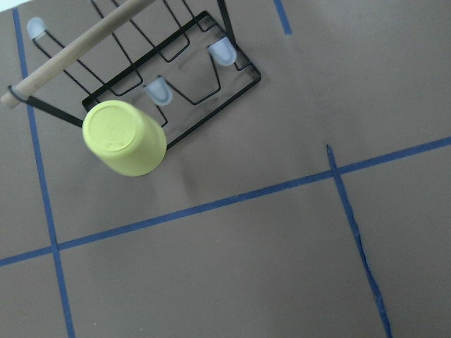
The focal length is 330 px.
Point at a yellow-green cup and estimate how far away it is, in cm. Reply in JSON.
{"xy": [124, 137], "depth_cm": 30.1}
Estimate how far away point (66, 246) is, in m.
0.46
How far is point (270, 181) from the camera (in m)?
0.44
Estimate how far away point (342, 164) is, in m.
0.43
